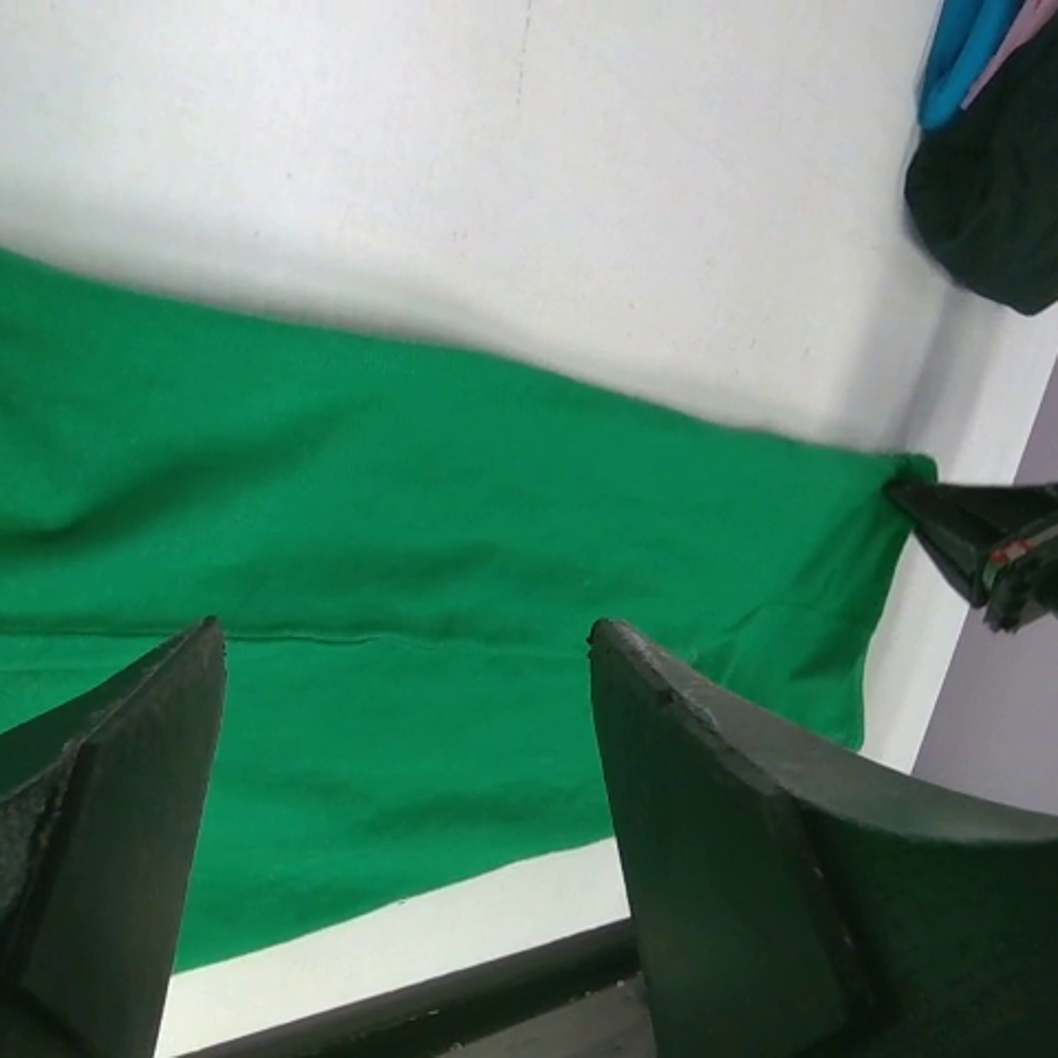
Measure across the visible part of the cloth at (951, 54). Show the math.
Real span ≈ 2.8 cm
Endpoints: (933, 45), (982, 70)
Apparent span = √((982 − 933)² + (70 − 45)²) = 55 px
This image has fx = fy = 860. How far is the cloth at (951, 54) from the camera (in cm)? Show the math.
Depth = focal length × real span ÷ apparent span = 860 × 2.8 ÷ 55 = 43.8 cm
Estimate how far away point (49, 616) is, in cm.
21.9
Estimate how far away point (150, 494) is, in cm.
23.0
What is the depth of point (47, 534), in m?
0.214
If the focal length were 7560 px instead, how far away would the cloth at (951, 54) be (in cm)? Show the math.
Depth = focal length × real span ÷ apparent span = 7560 × 2.8 ÷ 55 = 384.9 cm
